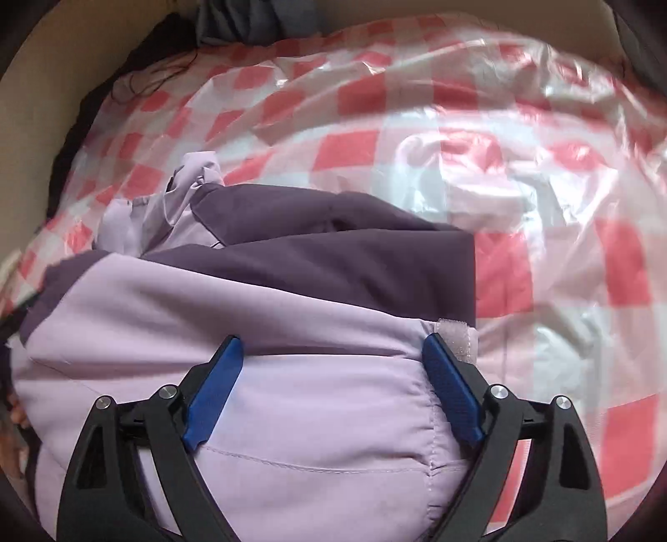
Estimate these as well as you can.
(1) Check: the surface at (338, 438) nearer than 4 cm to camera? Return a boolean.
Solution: false
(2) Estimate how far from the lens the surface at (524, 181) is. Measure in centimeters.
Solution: 14.5 cm
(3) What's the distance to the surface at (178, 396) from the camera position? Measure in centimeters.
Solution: 5.9 cm
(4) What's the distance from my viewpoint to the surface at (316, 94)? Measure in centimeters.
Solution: 26.4 cm
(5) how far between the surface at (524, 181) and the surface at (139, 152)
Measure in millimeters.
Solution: 574 mm
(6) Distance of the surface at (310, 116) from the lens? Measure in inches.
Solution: 10.1 in
